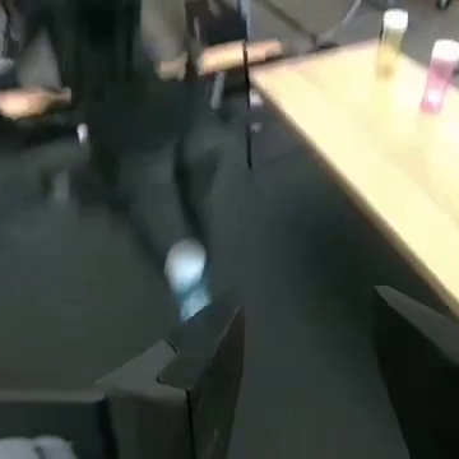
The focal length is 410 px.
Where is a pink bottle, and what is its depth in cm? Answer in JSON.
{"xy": [445, 59], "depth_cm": 39.8}
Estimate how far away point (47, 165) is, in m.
0.61
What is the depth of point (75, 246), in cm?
50.6
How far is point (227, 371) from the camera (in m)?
0.08
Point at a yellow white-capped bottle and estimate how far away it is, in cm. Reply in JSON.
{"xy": [394, 23], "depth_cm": 45.6}
